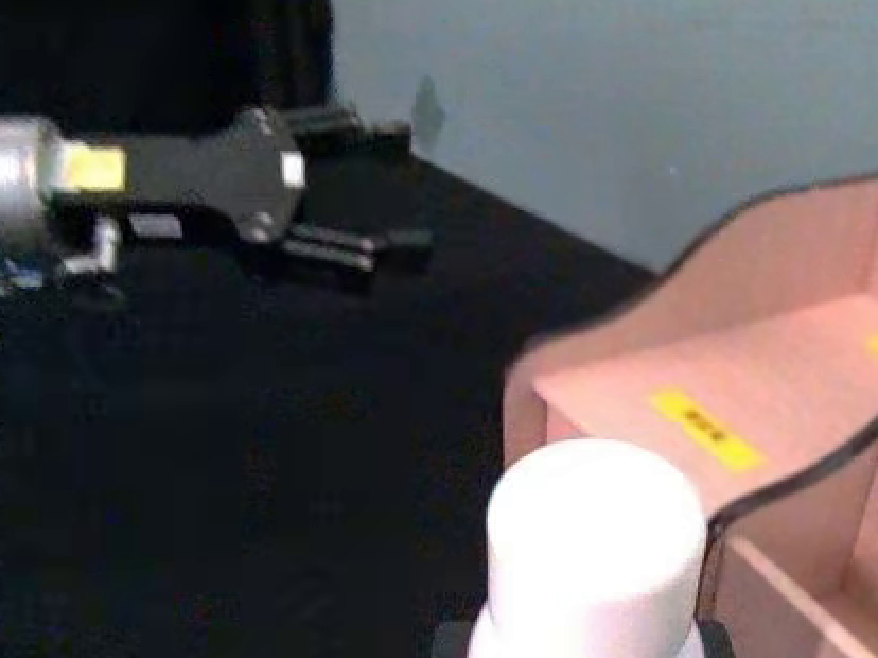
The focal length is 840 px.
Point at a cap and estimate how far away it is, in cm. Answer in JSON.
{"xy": [596, 527], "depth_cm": 12.3}
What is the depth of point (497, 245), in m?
0.648
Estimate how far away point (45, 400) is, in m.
0.445
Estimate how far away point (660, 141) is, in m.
0.566
